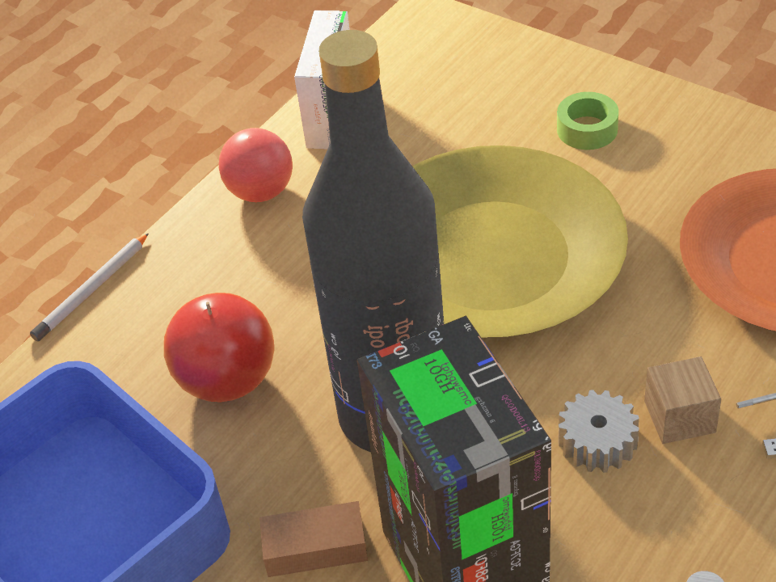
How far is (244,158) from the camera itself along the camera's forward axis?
1023 millimetres

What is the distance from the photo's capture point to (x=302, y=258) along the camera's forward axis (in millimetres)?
1019

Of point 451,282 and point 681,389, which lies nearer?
point 681,389

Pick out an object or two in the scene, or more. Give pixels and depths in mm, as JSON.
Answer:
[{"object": "box", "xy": [457, 461], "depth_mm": 677}, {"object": "pen", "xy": [87, 288], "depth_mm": 1004}]

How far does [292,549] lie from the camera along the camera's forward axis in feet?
2.708

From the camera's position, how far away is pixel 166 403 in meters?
0.936

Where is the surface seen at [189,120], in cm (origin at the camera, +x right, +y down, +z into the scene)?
(-34.3, -29.4, 236.1)

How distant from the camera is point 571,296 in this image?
0.955m

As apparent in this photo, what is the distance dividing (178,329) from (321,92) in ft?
0.832

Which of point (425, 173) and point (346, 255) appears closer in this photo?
point (346, 255)

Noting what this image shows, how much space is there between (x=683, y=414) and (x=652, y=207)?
0.713ft

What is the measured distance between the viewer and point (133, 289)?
101.1 centimetres

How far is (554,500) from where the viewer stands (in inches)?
33.77

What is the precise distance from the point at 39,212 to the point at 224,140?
330 mm

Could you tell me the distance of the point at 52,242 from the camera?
2185 millimetres

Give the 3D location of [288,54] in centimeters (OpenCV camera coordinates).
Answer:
(-18.0, -42.6, 246.5)

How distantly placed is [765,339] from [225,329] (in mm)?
366

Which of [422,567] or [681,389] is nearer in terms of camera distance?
[422,567]
